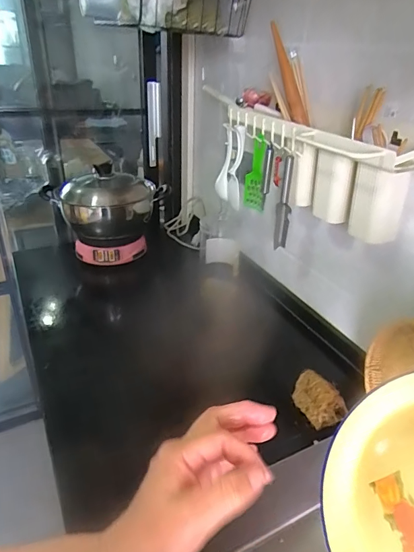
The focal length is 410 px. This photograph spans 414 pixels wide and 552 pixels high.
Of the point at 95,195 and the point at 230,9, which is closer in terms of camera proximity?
the point at 230,9

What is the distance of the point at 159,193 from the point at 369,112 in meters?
0.642

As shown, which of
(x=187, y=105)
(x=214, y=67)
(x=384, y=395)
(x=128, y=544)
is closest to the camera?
(x=128, y=544)

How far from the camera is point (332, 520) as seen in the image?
0.888 feet

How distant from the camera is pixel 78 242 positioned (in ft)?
3.808

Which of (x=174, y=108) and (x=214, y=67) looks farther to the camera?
(x=174, y=108)

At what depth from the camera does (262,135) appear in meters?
0.838

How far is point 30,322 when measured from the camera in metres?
0.951

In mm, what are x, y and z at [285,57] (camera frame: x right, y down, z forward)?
(150, -417, 774)

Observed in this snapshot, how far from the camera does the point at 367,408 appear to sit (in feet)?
0.961

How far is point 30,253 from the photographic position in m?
1.221

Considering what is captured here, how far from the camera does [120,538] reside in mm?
256

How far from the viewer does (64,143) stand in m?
2.392

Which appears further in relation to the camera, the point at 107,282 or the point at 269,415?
the point at 107,282

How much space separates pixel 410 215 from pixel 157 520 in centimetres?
59.5

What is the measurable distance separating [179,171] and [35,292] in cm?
61.1

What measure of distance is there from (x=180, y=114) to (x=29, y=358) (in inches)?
42.90

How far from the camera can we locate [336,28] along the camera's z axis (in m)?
0.747

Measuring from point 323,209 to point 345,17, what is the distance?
1.148 feet

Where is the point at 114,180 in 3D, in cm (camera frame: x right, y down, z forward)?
(-25.0, -26.1, 112.7)

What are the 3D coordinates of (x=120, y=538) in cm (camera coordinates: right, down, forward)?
(-5.2, 16.1, 25.5)

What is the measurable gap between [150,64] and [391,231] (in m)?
0.887

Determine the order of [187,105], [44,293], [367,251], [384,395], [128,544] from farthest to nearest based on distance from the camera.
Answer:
[187,105], [44,293], [367,251], [384,395], [128,544]
